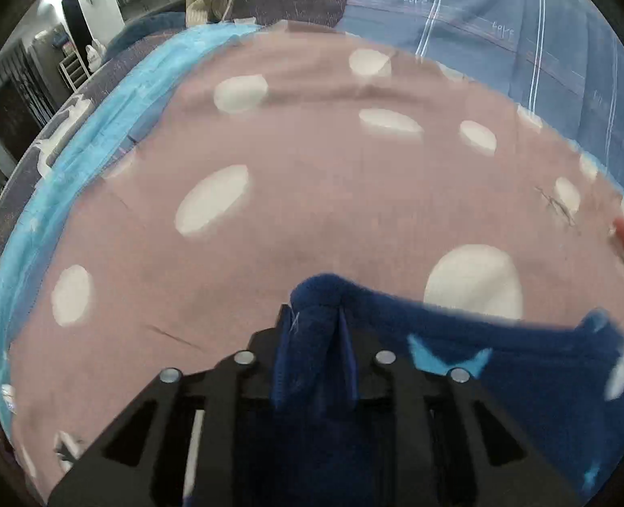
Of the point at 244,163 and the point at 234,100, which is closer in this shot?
the point at 244,163

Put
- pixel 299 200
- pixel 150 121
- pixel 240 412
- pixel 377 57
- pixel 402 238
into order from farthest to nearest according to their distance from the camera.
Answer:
1. pixel 377 57
2. pixel 150 121
3. pixel 299 200
4. pixel 402 238
5. pixel 240 412

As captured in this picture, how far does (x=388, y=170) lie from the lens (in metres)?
0.18

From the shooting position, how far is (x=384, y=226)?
0.15 metres

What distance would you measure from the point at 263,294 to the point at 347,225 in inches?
2.73

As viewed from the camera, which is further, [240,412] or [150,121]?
[150,121]

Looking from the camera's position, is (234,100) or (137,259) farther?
(234,100)

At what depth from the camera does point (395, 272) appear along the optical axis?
0.13 meters

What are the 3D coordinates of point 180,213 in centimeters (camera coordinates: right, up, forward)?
(-11.2, 3.4, 18.9)

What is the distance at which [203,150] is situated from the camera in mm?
230

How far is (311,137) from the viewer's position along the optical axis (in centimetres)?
21.4

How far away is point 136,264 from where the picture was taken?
0.17 meters

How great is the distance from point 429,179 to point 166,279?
0.21m

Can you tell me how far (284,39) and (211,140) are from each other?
0.24m

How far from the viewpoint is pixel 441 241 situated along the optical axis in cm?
14.2

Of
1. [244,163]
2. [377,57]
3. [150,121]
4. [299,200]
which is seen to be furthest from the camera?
[377,57]

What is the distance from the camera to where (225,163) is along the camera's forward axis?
0.21 m

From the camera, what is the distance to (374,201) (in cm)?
16.0

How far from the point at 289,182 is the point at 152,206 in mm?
139

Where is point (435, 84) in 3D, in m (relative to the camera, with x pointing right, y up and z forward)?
(0.209, 0.286, 0.309)

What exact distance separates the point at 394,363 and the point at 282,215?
0.12 metres

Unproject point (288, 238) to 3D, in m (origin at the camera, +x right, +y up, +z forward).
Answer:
(-0.015, 0.010, 0.162)
